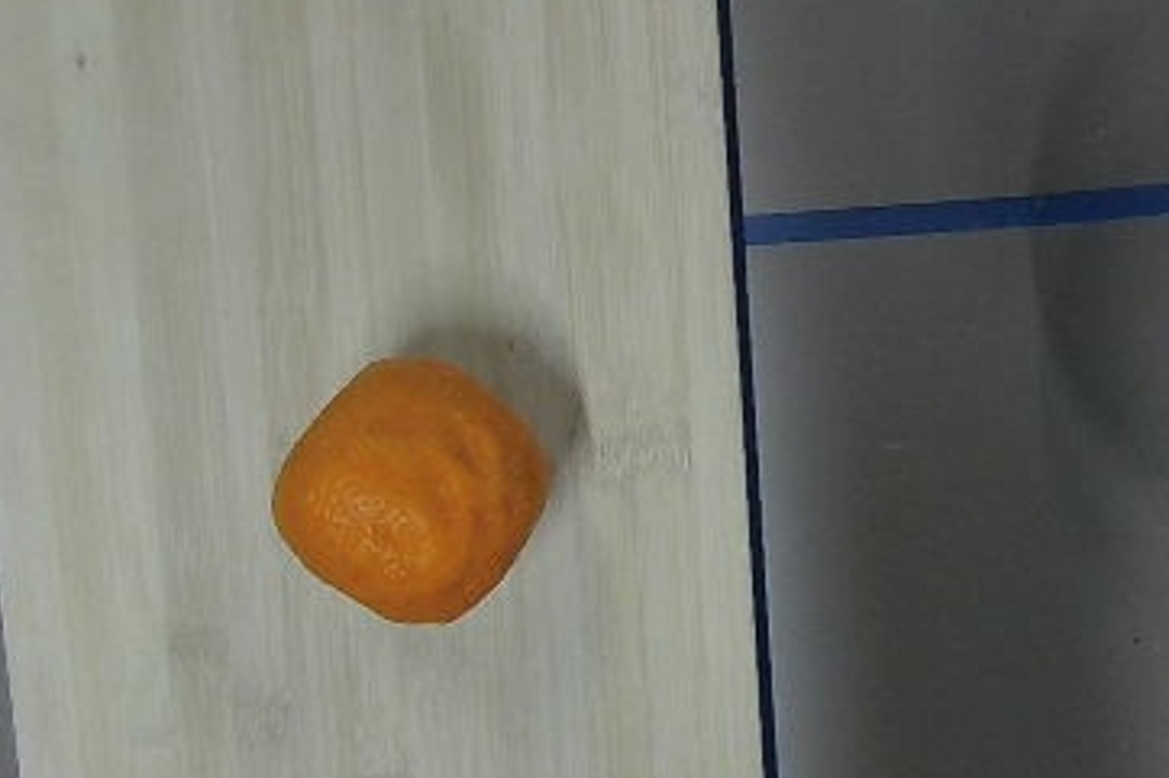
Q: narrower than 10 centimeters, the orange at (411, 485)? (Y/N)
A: Y.
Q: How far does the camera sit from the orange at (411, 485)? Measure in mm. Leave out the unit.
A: 428
